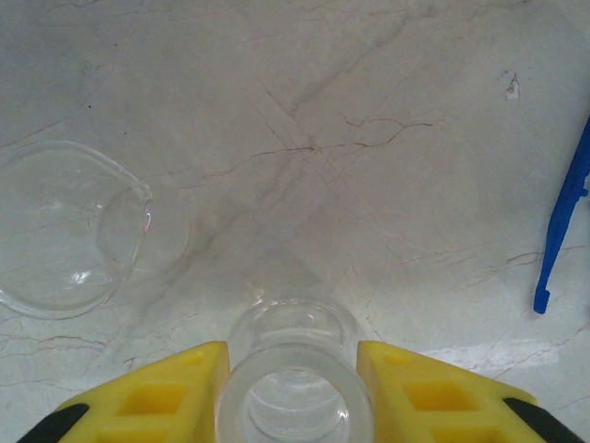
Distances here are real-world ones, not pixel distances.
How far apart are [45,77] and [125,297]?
10.2 cm

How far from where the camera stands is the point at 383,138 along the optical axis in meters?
0.156

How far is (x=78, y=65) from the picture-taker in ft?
0.517

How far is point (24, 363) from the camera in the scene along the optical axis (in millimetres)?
156

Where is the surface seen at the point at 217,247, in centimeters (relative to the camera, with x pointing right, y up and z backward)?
(-3.3, -1.1, -15.6)

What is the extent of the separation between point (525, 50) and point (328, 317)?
0.140m

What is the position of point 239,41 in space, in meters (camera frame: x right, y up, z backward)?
(-0.024, 0.077, -0.157)

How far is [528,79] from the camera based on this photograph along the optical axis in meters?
0.155

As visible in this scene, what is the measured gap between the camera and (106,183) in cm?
15.7

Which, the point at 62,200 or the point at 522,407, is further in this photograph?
the point at 62,200

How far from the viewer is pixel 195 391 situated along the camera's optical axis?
6.7 cm

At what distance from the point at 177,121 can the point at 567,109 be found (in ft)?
0.540

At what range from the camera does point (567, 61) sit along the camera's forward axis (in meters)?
0.155

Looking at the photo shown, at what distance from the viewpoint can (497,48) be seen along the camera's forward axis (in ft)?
0.511

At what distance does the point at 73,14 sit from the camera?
15.8 centimetres

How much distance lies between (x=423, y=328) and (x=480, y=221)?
0.051 meters

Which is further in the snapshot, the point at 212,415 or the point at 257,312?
the point at 257,312

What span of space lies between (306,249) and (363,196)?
1.29 inches

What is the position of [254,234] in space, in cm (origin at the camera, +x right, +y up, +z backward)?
(-1.7, -0.5, -15.6)

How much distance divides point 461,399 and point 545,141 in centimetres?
13.2

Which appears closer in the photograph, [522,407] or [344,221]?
[522,407]
